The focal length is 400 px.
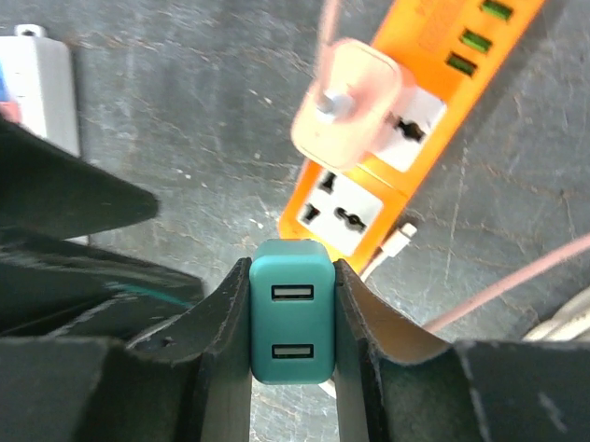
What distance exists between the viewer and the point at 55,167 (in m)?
0.19

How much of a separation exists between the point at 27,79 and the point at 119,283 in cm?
21.0

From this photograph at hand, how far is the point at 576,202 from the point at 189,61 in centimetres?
22.2

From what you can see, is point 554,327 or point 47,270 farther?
point 554,327

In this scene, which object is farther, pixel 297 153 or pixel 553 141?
pixel 297 153

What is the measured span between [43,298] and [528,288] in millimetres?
205

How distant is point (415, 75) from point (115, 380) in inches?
6.38

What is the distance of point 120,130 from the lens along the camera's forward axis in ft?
0.93

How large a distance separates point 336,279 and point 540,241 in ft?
0.40

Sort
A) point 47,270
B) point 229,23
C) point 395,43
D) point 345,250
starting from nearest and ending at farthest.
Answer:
point 47,270, point 395,43, point 345,250, point 229,23

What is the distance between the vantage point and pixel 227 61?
0.774 ft

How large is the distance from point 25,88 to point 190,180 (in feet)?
0.42

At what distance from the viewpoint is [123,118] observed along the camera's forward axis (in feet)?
0.92

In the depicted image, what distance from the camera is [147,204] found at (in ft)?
0.74

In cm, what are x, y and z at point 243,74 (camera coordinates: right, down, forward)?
(-3.0, -8.5, 23.3)

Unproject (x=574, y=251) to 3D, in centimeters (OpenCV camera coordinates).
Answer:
(12.8, 1.4, 18.2)

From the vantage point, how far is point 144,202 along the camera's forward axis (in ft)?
0.73

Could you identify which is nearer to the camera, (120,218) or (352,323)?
(352,323)

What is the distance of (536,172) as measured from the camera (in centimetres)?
18.2

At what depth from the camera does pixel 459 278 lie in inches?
8.17

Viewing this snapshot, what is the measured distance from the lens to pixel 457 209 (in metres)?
0.20

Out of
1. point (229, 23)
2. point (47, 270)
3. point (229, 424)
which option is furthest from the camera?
point (229, 23)

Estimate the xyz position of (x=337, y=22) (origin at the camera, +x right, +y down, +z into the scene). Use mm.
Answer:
(22, -101, 204)
